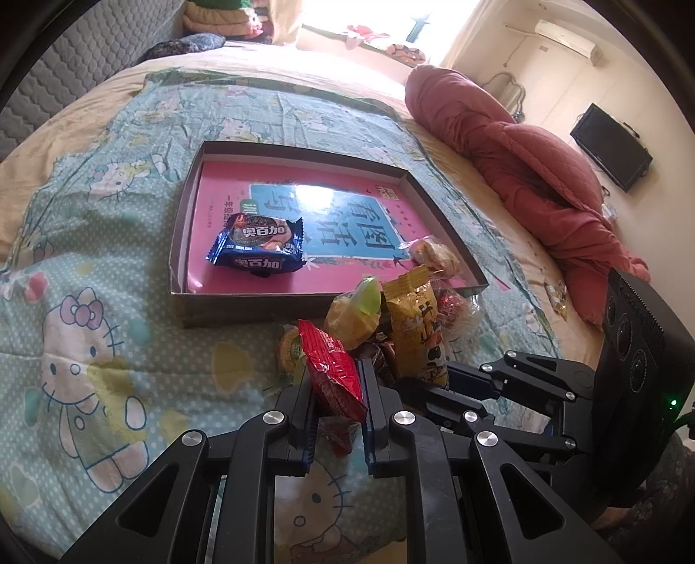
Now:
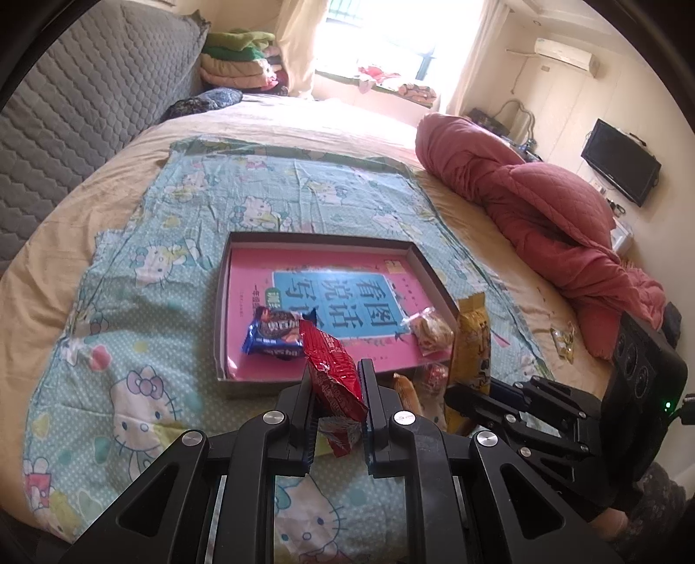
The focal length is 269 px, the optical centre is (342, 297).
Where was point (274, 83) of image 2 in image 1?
[259, 31]
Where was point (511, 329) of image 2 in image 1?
[508, 275]
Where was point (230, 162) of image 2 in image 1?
[208, 90]
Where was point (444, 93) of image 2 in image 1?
[434, 56]
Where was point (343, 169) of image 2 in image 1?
[330, 104]
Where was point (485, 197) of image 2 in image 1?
[475, 150]
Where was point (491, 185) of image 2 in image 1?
[483, 138]
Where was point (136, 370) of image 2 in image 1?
[74, 295]
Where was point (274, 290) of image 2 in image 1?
[251, 201]
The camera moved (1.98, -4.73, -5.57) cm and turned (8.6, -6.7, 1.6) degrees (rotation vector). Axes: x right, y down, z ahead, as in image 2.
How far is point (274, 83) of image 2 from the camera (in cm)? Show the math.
Match in image 1: (259, 31)
Lens distortion: too large to triangulate
Estimated depth: about 134.2 cm
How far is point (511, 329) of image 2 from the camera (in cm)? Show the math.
Match in image 1: (508, 275)
Lens distortion: too large to triangulate
Estimated depth: about 41.1 cm
